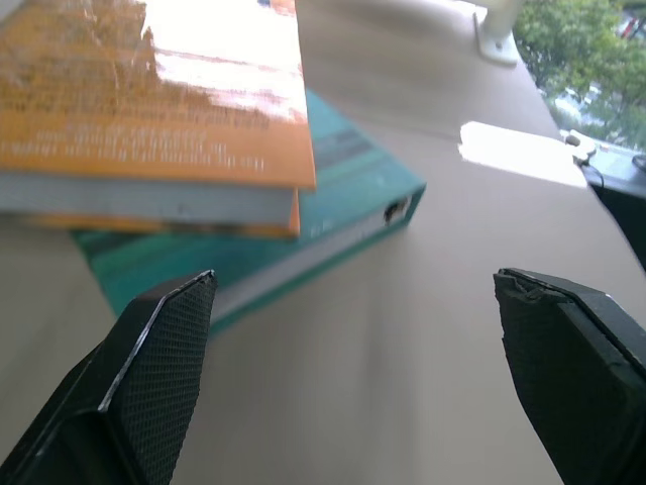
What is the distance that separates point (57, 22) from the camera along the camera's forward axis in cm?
22.7

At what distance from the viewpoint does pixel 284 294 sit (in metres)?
0.192

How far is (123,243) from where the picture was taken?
17.3cm

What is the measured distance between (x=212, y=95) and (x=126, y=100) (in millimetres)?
40

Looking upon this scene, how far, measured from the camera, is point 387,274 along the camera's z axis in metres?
0.212

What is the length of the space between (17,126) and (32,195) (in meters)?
0.031

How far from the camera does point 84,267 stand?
7.26 inches

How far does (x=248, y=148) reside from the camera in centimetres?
17.6

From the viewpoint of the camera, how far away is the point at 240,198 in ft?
0.562

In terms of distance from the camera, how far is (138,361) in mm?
63

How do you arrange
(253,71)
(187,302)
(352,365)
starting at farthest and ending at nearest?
1. (253,71)
2. (352,365)
3. (187,302)

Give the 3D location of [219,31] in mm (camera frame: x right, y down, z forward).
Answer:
(-61, -132, 247)

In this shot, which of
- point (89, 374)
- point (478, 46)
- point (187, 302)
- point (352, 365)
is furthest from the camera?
point (478, 46)

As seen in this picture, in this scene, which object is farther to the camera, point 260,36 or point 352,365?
point 260,36

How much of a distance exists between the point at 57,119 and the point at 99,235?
0.172 feet

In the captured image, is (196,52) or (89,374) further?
(196,52)

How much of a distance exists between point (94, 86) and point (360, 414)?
0.631 feet

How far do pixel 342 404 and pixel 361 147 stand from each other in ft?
0.503

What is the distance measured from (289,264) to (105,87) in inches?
4.86

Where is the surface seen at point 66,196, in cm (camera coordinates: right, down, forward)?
(-10.2, -1.9, 16.0)

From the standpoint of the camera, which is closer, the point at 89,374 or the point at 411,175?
the point at 89,374

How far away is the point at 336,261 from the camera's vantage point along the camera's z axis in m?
0.212

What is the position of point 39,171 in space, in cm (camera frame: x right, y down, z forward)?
(-10.5, -2.8, 14.9)
